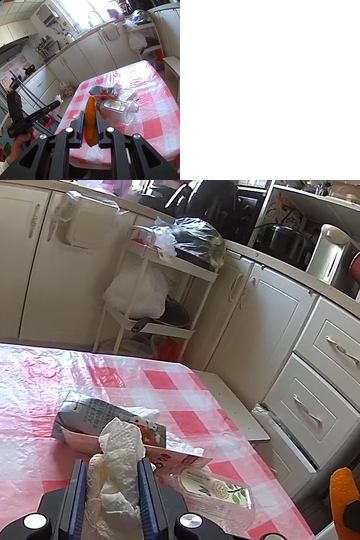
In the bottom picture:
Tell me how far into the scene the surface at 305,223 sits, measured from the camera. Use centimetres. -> 143.0 cm
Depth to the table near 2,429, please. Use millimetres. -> 263 mm
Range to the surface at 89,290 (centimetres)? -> 114.1 cm
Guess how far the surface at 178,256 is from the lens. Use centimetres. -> 105.4 cm
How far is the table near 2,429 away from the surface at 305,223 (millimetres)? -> 1780 mm
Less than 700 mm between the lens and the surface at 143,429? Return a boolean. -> True
